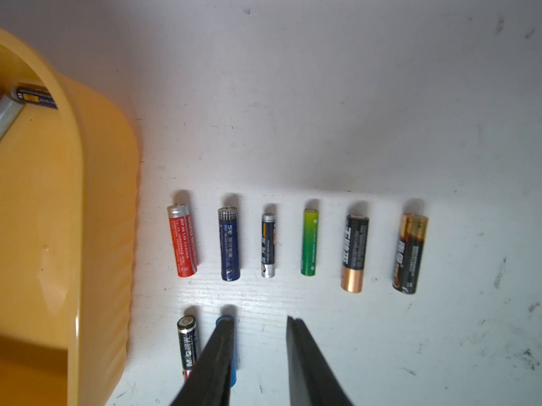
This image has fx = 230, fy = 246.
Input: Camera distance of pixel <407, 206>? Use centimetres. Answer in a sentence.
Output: Pixel <407, 206> sits about 16.0 cm away.
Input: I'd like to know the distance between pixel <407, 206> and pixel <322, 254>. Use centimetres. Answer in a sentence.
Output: I'd say 6.4 cm.
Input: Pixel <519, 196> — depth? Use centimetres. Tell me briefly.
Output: About 15.9 cm.
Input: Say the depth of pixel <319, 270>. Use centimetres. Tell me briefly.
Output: Estimated at 16.7 cm.
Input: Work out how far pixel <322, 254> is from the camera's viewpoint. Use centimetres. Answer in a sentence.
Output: It's 16.5 cm away.
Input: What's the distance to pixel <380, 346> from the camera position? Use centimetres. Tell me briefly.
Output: Roughly 17.7 cm from the viewpoint.
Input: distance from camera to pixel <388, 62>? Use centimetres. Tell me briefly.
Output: About 14.6 cm from the camera.
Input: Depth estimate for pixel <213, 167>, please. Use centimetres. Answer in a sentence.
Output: I'd say 15.6 cm.
